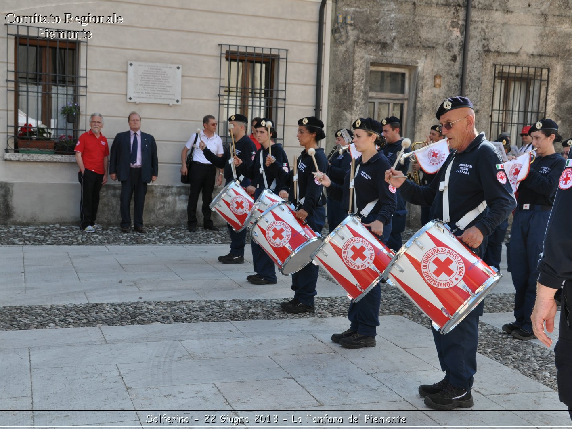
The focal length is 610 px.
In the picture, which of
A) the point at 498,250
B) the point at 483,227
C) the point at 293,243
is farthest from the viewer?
the point at 498,250

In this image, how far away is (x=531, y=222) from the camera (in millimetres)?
5645

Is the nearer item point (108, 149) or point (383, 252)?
point (383, 252)

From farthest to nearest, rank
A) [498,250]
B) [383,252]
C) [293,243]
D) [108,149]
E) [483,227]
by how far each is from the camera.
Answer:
[108,149] > [498,250] > [293,243] > [383,252] > [483,227]

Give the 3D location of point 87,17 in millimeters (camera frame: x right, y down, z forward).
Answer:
(-3393, -3358, 10394)

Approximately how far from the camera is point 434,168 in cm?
435

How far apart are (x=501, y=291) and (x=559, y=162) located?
2.26 meters

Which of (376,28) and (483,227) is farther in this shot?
(376,28)

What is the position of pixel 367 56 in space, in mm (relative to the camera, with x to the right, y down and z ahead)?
(1606, -3125, 12136)

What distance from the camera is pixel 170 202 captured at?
36.6 feet

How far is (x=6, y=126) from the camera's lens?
1026 cm

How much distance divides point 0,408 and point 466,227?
2.93 m

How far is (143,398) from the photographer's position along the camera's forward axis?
11.9 feet

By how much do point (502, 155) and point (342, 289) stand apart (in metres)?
2.68

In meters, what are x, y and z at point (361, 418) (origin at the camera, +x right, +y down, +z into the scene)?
(0.43, 1.17, 3.52)

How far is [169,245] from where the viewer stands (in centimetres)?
943

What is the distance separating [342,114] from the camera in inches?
475

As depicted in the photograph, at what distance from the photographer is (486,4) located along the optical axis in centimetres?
1282

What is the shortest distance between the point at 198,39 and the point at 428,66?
4.77 meters

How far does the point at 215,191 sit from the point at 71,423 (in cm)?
820

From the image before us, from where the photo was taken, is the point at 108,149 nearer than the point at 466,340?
No

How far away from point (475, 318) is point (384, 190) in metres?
1.34

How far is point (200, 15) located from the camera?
11079mm
